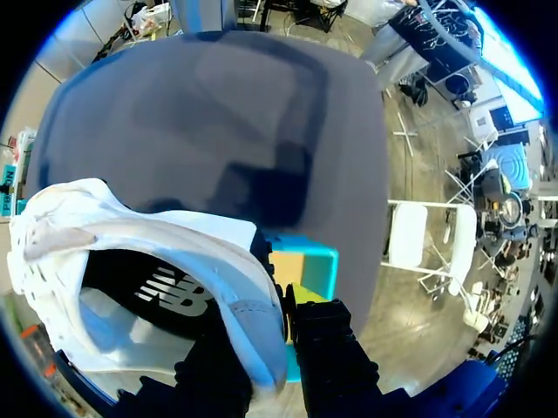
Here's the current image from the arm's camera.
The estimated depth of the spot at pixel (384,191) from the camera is 0.45 m.
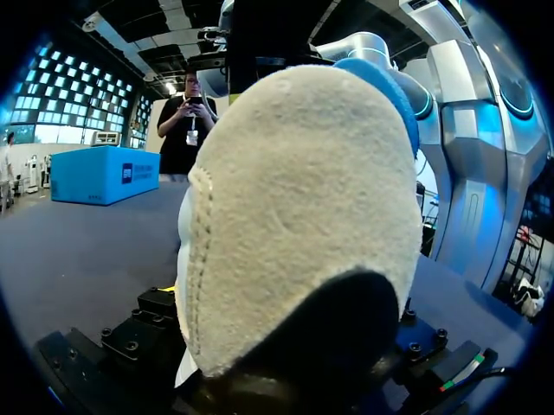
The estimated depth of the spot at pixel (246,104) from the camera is 0.05 m.
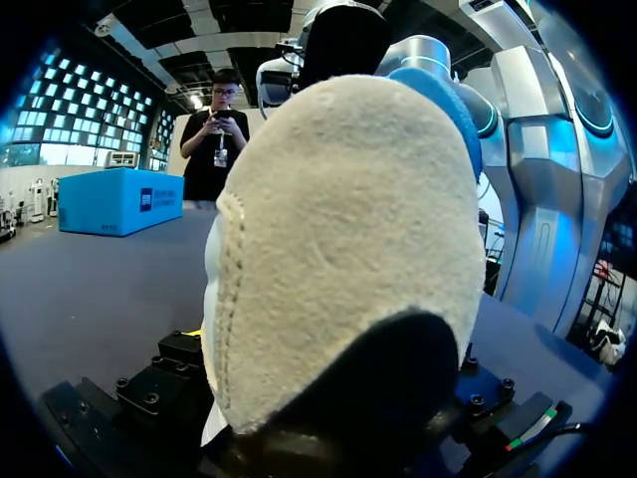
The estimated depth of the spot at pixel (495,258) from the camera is 1.80 m.
